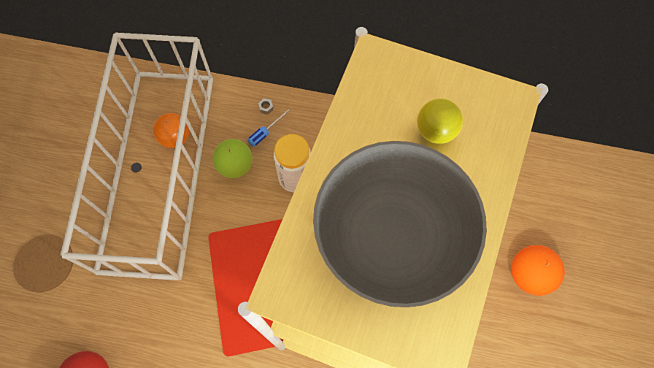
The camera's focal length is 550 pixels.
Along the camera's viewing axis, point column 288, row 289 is 19.1 inches out.
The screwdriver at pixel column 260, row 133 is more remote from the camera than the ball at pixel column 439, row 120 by 20.4 inches.
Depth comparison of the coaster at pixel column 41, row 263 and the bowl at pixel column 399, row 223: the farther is the coaster.
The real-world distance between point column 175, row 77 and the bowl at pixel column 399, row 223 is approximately 28.4 inches.
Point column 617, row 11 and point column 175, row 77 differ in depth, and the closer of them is point column 175, row 77.
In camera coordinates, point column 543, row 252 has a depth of 35.1 inches.
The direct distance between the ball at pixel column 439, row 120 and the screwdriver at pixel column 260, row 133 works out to 22.3 inches.
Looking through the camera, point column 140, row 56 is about 73.1 inches away.
